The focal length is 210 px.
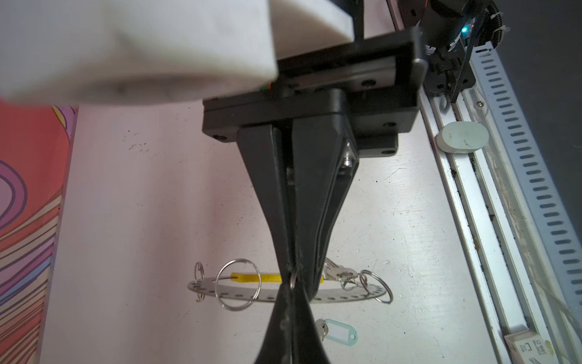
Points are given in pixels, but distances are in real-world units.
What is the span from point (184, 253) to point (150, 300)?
0.292 ft

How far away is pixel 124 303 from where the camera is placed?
36.4 centimetres

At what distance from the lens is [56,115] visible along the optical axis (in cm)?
47.5

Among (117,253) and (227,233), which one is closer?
(227,233)

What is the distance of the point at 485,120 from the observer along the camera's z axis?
315 mm

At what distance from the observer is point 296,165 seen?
0.282 ft

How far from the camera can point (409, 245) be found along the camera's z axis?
303mm

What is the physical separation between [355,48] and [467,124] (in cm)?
32.0

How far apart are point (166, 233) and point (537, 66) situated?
65.6 cm

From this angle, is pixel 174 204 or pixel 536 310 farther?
pixel 174 204

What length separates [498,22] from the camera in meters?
0.336

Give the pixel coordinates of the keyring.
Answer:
(259, 287)

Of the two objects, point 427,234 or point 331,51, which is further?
point 427,234

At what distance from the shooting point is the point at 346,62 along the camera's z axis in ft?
0.265

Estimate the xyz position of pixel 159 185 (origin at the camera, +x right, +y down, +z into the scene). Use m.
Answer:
(-0.250, 0.006, 0.400)

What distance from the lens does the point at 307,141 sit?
3.24 inches

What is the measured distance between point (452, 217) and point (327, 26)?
335 mm

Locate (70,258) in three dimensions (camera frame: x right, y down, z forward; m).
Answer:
(-0.421, 0.137, 0.405)
